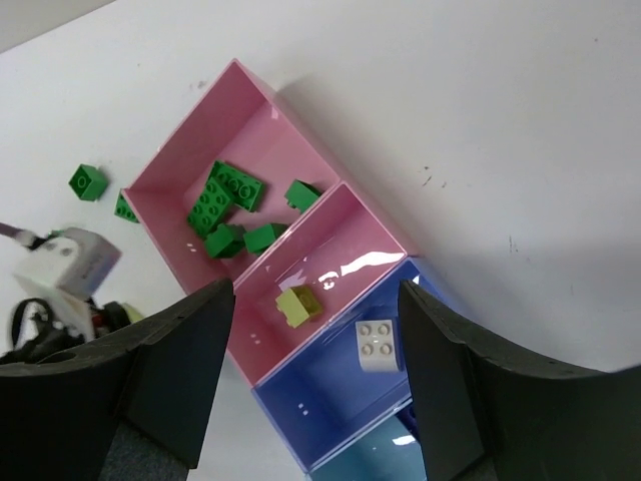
camera-to-blue bin seen at (x=318, y=400) distance:
35.9 centimetres
the dark green lego seen at (x=87, y=182) measured width:
3.9 centimetres
real distance the blue bin seen at (x=318, y=400) to the dark green lego seen at (x=87, y=182):
37.0 centimetres
